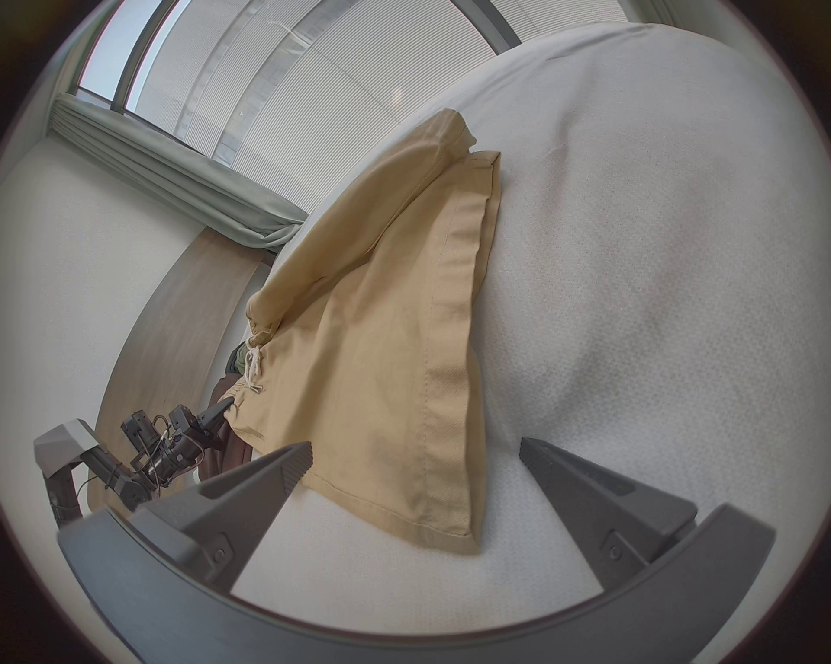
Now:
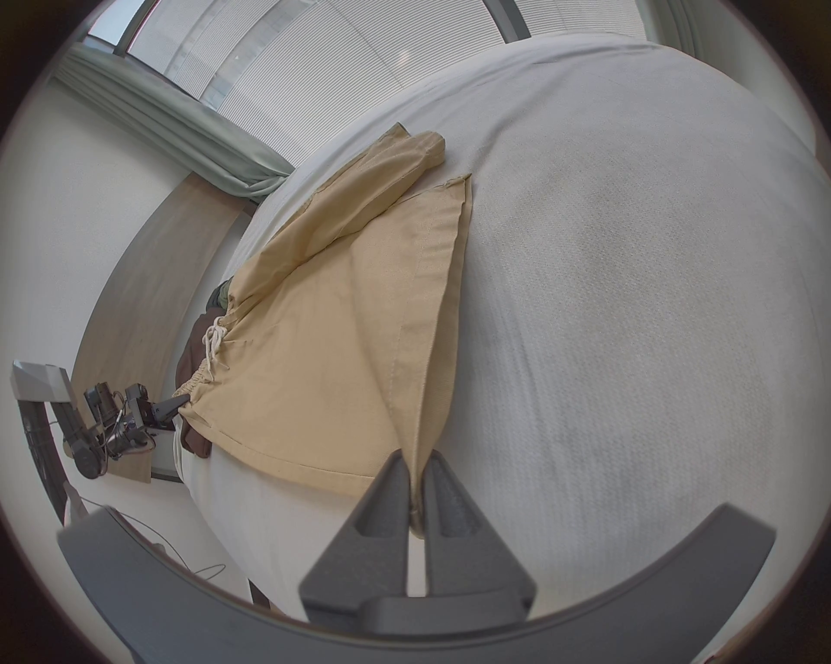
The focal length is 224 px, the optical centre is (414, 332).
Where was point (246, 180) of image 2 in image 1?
[261, 231]
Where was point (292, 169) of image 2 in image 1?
[306, 215]
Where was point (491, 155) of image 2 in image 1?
[576, 157]
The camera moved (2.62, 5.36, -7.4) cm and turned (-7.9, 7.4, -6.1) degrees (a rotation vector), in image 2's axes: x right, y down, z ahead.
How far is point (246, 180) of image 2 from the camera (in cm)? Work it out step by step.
Match in image 1: (261, 231)
Lens distortion: too large to triangulate
Estimated depth ≈ 88.3 cm
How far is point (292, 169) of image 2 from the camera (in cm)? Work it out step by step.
Match in image 1: (306, 215)
Lens distortion: too large to triangulate
Estimated depth ≈ 98.7 cm
